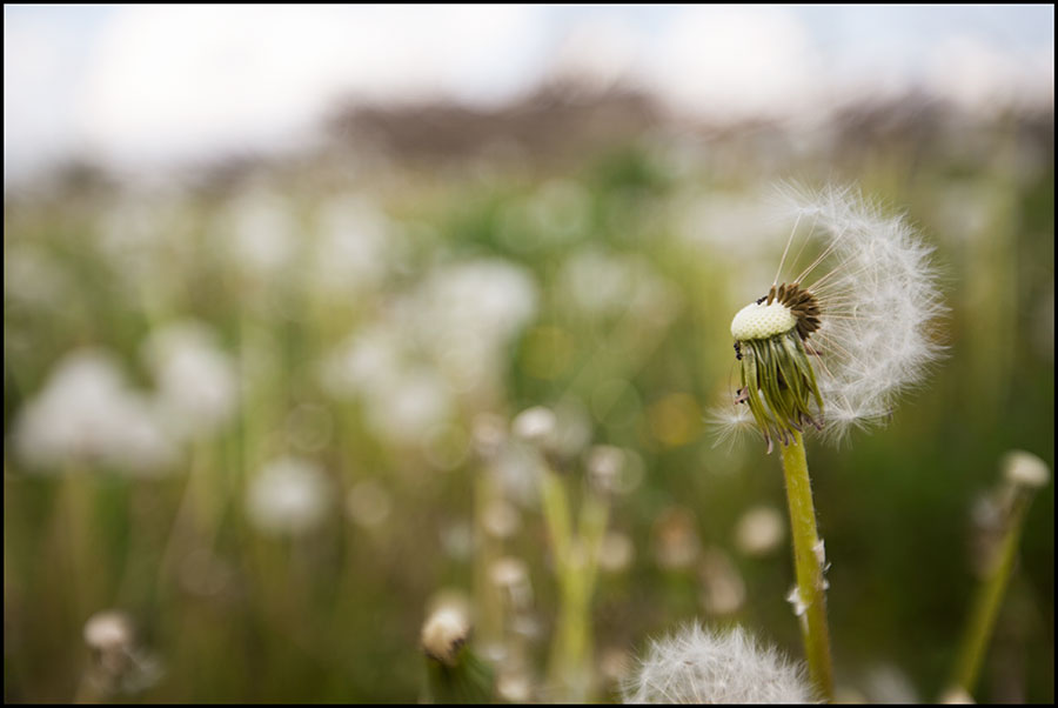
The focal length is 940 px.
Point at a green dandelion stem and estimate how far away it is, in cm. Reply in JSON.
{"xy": [808, 566], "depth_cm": 15.1}
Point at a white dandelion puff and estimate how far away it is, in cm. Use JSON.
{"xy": [836, 320], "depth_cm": 15.8}
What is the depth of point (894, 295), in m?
0.159
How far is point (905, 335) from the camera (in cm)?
15.6
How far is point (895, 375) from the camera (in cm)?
15.6
